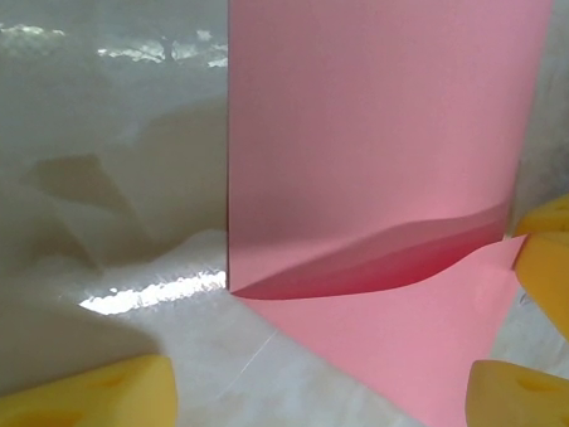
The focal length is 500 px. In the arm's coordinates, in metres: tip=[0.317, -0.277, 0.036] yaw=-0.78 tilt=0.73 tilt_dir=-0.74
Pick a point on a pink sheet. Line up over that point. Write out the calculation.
Pink sheet: at (392, 13)
Spot straight below the gripper: (257, 327)
Error right in the image ~ 0.036 m
Error up in the image ~ 0.063 m
Image right, in the arm's axes = (cos(yaw), sin(yaw)) = (cos(-0.78), sin(-0.78)) = (0.711, -0.703)
Image up, in the arm's axes = (-sin(yaw), cos(yaw)) = (0.703, 0.711)
Move = error right * image right + error up * image up = 0.036 * (0.711, -0.703) + 0.063 * (0.703, 0.711) = (0.070, 0.019) m
Target = tip + move = (0.317, -0.277) + (0.070, 0.019) = (0.387, -0.258) m
Length of the move = sqrt(0.070**2 + 0.019**2) = 0.073 m
Lined up already (within 0.02 m)? 0.073 >= 0.02, so no
